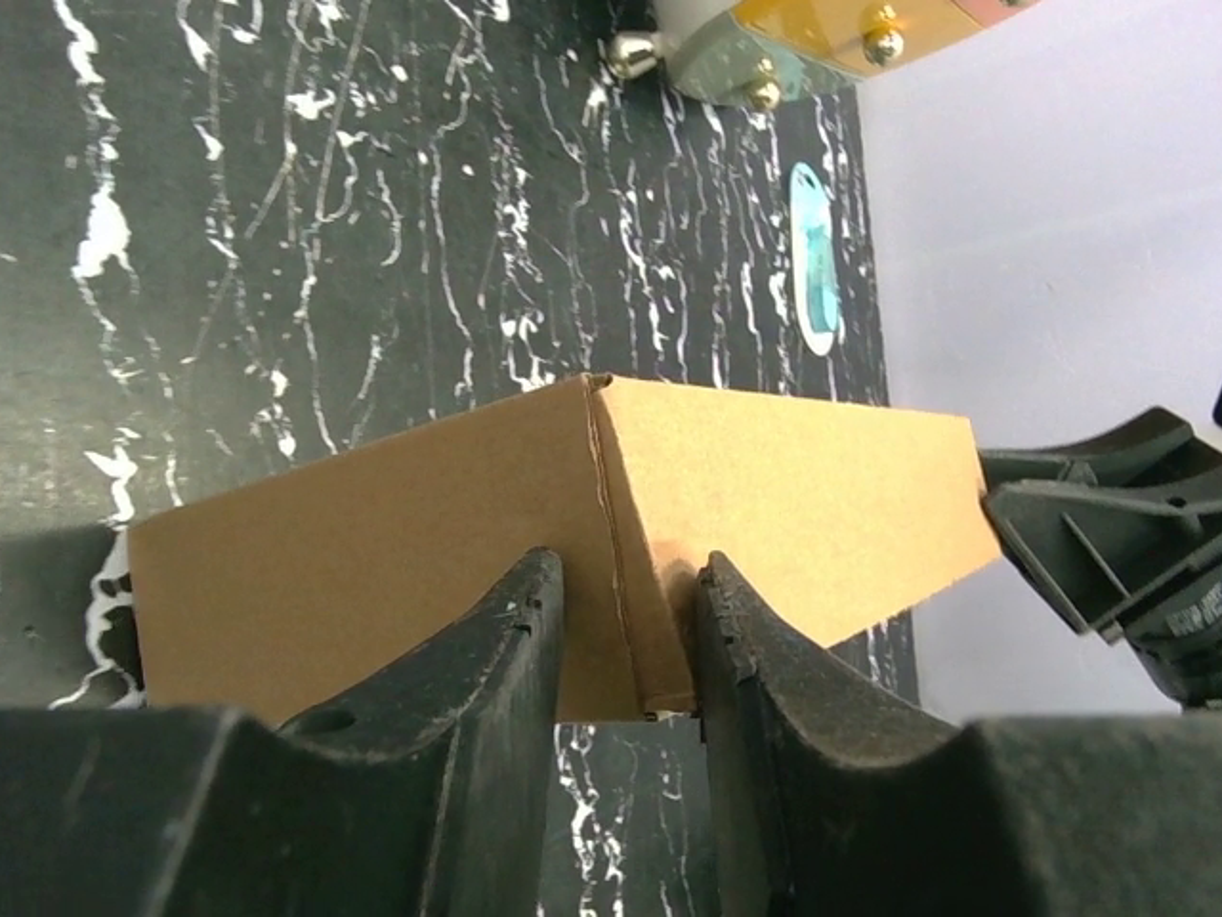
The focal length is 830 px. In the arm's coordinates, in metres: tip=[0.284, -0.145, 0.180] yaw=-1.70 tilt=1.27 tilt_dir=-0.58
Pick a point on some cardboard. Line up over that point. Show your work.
Cardboard: at (316, 568)
Going straight down, the gripper lands at: (622, 564)
Gap right in the picture ~ -0.013 m
Gap up in the picture ~ 0.000 m
Picture right, in the arm's axes = (cos(yaw), sin(yaw)) = (cos(-1.70), sin(-1.70)) = (-0.129, -0.992)
Picture up, in the arm's axes = (-sin(yaw), cos(yaw)) = (0.992, -0.129)
Move = gap right * picture right + gap up * picture up = -0.013 * (-0.129, -0.992) + 0.000 * (0.992, -0.129) = (0.002, 0.013) m
Target = tip + move = (0.284, -0.145) + (0.002, 0.013) = (0.286, -0.132) m
Distance to move = sqrt(0.002**2 + 0.013**2) = 0.013 m
Lined up to begin with (within 0.02 m)? 0.013 < 0.02, so yes
